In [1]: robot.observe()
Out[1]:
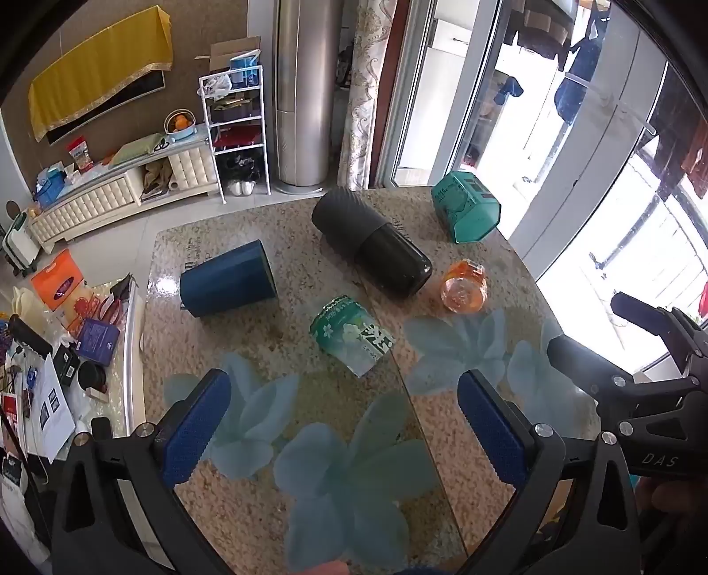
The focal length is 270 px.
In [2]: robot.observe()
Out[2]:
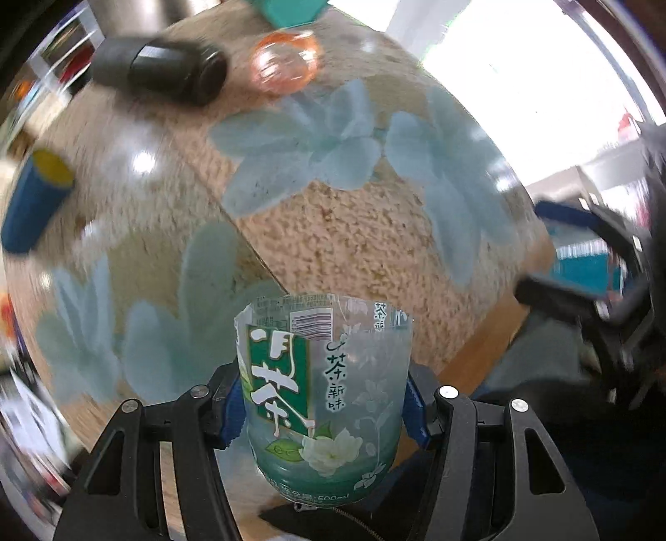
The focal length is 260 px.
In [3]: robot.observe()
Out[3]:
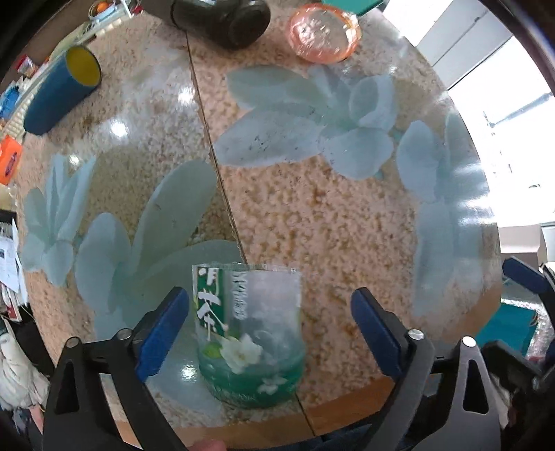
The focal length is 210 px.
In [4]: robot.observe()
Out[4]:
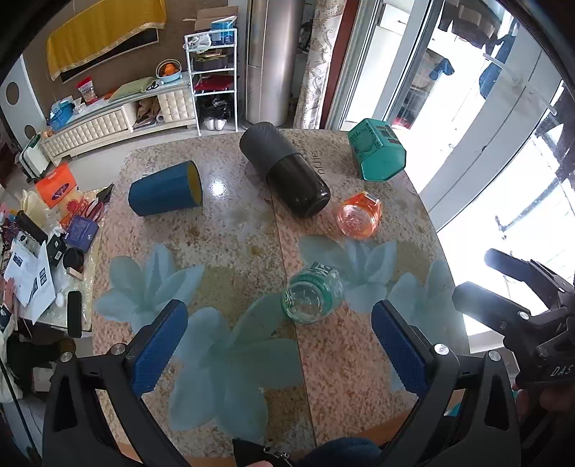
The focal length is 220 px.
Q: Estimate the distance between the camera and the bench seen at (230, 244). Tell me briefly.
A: Its depth is about 32.7 cm.
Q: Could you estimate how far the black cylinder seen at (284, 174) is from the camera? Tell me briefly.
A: Maybe 31.9 cm.
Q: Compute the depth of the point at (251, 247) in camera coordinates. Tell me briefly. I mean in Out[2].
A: Estimated at 19.7 cm.
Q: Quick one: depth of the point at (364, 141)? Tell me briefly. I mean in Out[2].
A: Roughly 22.1 cm from the viewpoint.
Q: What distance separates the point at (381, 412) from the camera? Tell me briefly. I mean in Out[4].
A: Around 22.5 cm.
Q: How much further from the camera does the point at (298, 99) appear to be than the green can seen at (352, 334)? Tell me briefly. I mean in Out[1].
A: About 89.3 cm.
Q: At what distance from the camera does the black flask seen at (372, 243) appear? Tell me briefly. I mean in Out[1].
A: That's 34.0 cm.
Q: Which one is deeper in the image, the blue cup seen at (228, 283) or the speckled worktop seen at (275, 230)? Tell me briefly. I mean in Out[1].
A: The speckled worktop is farther.
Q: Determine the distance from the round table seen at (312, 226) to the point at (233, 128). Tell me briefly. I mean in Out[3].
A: That's roughly 9.8 cm.
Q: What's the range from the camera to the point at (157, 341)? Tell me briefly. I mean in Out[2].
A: It's about 17.7 cm away.
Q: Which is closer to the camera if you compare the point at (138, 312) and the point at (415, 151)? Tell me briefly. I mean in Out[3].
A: The point at (138, 312) is nearer the lens.
